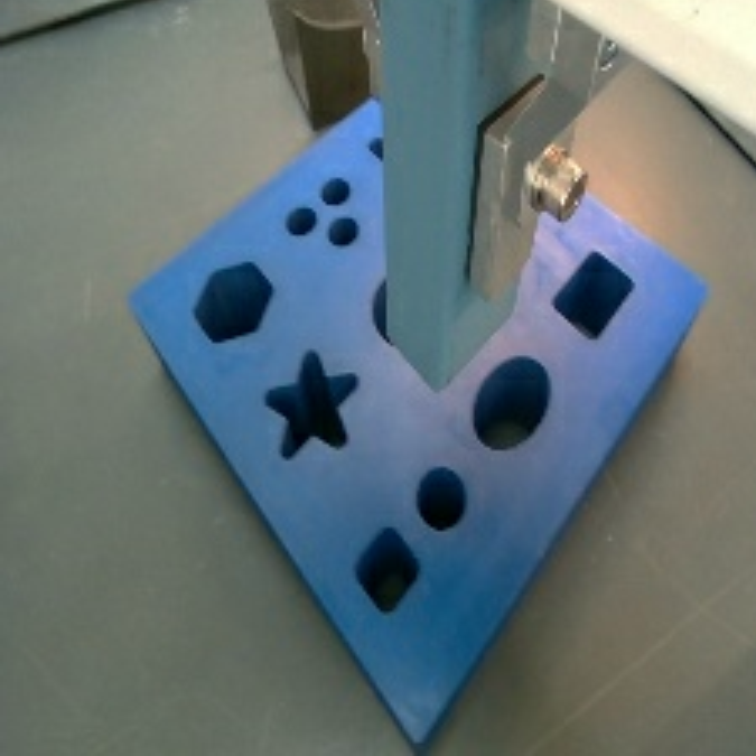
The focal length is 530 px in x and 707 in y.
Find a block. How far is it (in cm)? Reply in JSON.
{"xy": [418, 519], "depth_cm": 23.1}
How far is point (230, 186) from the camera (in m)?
0.401
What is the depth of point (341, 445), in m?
0.289
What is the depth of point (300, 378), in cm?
26.7
